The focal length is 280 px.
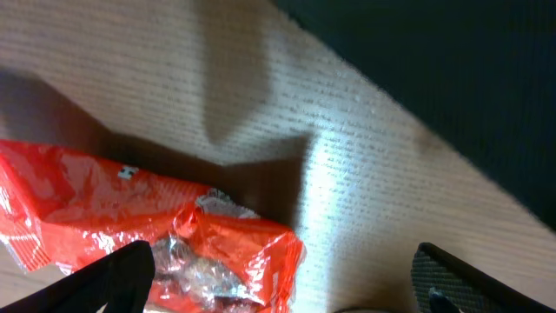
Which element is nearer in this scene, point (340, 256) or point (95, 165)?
point (95, 165)

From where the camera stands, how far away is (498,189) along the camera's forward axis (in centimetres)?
11.4

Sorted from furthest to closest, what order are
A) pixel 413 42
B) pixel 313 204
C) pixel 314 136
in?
pixel 313 204 > pixel 314 136 > pixel 413 42

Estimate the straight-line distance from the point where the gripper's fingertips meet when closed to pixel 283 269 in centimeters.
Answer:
2.2

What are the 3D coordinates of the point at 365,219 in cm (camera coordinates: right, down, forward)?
(4.1, 3.0, 13.5)

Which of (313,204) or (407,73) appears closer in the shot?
(407,73)

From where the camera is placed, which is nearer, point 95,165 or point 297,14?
point 297,14

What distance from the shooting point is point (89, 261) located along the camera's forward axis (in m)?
0.120

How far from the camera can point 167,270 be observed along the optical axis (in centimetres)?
12.8

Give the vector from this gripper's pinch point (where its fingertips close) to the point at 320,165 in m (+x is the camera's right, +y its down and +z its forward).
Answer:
(0.018, -0.030, 0.024)

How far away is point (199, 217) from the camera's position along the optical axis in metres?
0.117

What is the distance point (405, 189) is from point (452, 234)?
0.038 m

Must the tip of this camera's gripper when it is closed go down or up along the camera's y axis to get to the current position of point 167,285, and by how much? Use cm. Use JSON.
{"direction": "down", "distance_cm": 2.8}

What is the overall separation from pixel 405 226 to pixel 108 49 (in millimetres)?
145

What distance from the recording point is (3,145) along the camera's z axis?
103 mm

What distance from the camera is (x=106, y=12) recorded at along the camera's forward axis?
93mm

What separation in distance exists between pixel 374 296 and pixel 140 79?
6.88 inches

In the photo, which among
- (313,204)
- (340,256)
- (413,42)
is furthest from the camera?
(340,256)

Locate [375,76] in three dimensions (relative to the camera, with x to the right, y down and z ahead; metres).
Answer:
(0.032, -0.026, 0.094)

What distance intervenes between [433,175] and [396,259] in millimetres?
59

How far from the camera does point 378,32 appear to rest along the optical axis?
0.086m

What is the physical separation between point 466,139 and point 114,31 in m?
0.131

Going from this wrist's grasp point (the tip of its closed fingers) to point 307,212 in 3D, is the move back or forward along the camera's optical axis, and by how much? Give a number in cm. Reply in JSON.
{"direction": "forward", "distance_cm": 4.2}

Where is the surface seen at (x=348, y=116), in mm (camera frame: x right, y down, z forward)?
(25, -15, 104)

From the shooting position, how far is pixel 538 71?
0.085 meters

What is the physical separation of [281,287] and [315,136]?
0.069 meters

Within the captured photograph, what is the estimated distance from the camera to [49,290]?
2.41 inches
